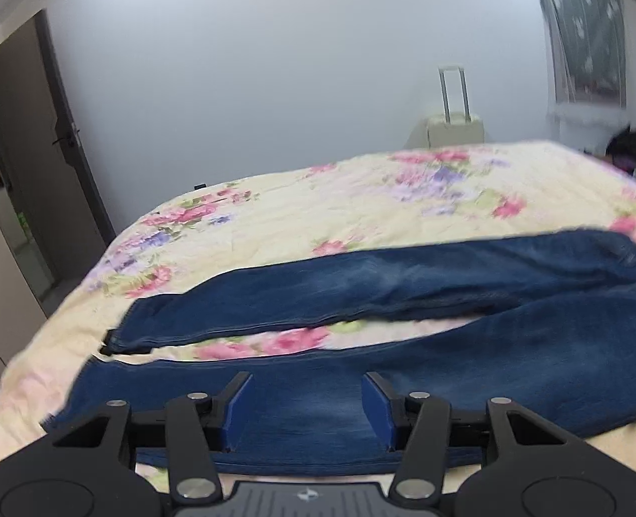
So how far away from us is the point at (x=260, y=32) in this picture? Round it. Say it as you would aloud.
Two hundred two centimetres.
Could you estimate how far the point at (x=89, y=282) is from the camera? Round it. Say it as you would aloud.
Eighty-three centimetres.
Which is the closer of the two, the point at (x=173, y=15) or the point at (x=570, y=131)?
The point at (x=173, y=15).
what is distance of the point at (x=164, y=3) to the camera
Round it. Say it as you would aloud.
One hundred eighty-nine centimetres.
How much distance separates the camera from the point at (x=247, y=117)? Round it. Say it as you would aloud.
Two hundred twenty-nine centimetres.
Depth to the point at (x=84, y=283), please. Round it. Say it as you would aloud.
Eighty-three centimetres.
